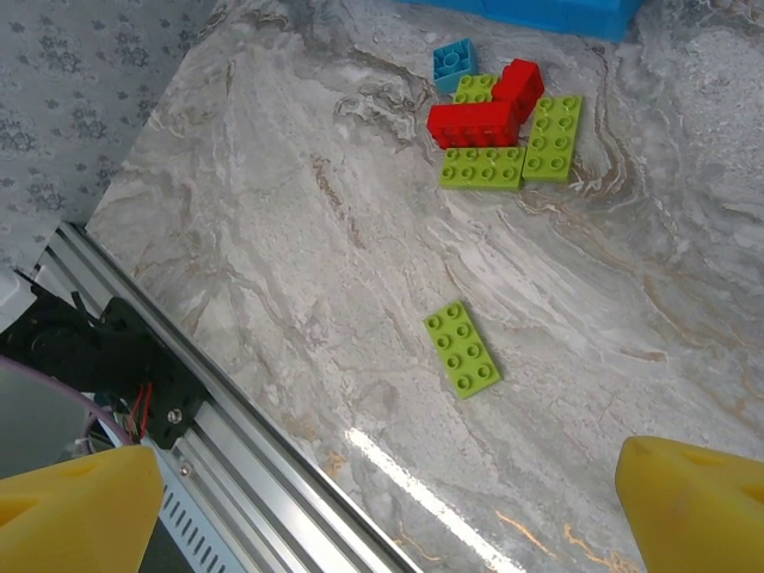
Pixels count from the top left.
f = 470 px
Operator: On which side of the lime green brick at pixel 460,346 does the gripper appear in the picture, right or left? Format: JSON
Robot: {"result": "left"}
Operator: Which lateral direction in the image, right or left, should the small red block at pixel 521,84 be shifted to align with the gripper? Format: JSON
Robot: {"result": "left"}
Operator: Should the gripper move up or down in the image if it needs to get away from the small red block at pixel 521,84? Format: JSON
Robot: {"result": "down"}
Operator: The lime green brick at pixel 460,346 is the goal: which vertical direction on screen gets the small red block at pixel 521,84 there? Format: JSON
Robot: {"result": "down"}
